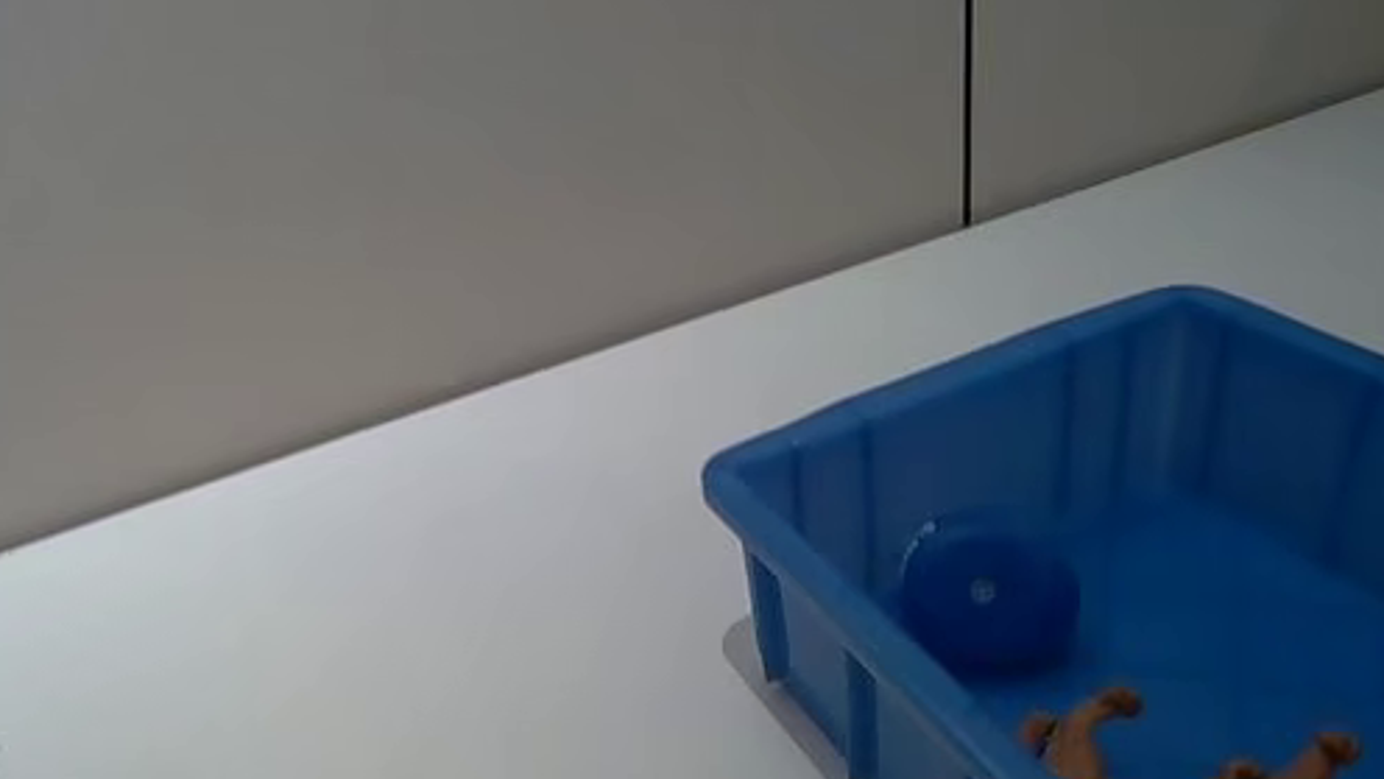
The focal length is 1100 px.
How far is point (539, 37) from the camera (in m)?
0.464
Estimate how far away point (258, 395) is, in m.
0.487
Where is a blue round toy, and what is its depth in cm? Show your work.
Location: (986, 590)
Edges: (902, 590), (1078, 590)
Span in pixels = 1078 - 902 = 176 px
Real span ≈ 4.7 cm
Depth = focal length * real span / span in pixels = 1100 * 4.7 / 176 = 29.4 cm
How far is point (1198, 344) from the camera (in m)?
0.333
